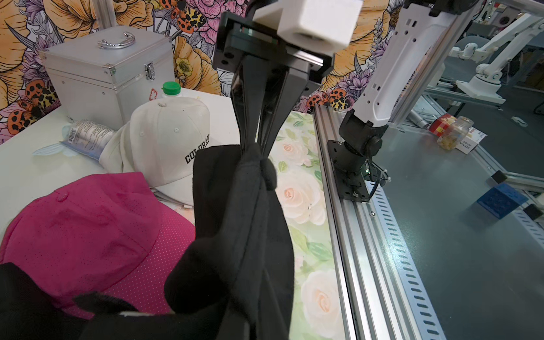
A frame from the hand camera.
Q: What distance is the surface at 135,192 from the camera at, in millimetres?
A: 343
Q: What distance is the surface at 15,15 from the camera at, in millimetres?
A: 409
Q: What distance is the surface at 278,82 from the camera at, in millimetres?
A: 187
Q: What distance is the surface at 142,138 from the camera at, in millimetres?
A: 372
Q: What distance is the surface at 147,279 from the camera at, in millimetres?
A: 290
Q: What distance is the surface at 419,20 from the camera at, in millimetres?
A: 357
